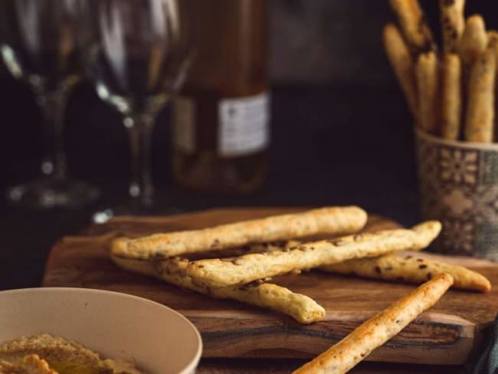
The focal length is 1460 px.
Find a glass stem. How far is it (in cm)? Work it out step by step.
Position in the image: (140, 159)
Edge pixels: (139, 116), (142, 207)
Apparent size = sqrt((142 - 139)^2 + (207 - 116)^2) = 91 px
Physical size ≈ 7.1 cm
Depth = focal length * physical size / apparent size = 1460 * 7.1 / 91 = 113.9 cm
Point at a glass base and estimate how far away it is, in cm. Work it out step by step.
Position in the image: (53, 194)
Edge pixels: (7, 195), (99, 193)
Apparent size = sqrt((99 - 7)^2 + (195 - 193)^2) = 92 px
Physical size ≈ 7.3 cm
Depth = focal length * physical size / apparent size = 1460 * 7.3 / 92 = 115.8 cm
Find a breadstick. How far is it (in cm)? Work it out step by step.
Position in the image: (246, 234)
Edge pixels: (113, 252), (365, 215)
Apparent size = sqrt((365 - 113)^2 + (252 - 215)^2) = 255 px
Physical size ≈ 15.5 cm
Depth = focal length * physical size / apparent size = 1460 * 15.5 / 255 = 88.7 cm
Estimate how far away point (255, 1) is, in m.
1.13
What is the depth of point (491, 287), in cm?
87.9
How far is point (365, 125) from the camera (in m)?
1.29
